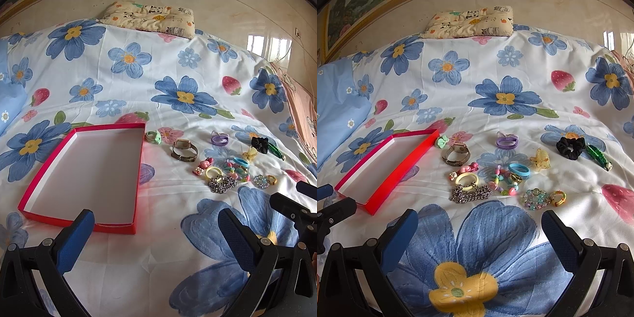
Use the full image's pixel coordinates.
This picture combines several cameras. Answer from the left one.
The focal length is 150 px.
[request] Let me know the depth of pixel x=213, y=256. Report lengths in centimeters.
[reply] 14.8 cm
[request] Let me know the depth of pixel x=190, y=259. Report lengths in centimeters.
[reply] 14.6 cm
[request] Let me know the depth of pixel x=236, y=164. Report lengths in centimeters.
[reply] 30.8 cm
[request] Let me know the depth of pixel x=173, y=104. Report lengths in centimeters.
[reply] 56.1 cm
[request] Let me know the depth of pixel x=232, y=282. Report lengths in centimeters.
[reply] 11.9 cm
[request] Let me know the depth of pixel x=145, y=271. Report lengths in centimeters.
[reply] 13.2 cm
